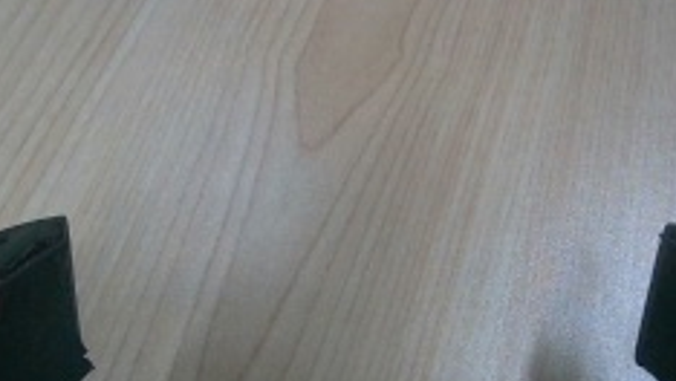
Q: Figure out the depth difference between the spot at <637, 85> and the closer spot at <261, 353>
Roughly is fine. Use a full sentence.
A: The difference in camera distance, the spot at <637, 85> minus the spot at <261, 353>, is 3 cm.
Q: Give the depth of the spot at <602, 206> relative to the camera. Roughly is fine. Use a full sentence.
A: Looking through the camera, the spot at <602, 206> is about 13 cm away.
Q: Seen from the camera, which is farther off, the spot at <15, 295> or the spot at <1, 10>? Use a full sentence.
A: Measured from the camera, the farther of the spot at <15, 295> and the spot at <1, 10> is the spot at <1, 10>.
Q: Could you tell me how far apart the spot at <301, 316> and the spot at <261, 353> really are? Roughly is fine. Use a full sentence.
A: As the crow flies, the spot at <301, 316> to the spot at <261, 353> is 1 cm.
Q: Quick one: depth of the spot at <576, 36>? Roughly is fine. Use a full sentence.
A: The camera sees the spot at <576, 36> at a depth of 15 cm.
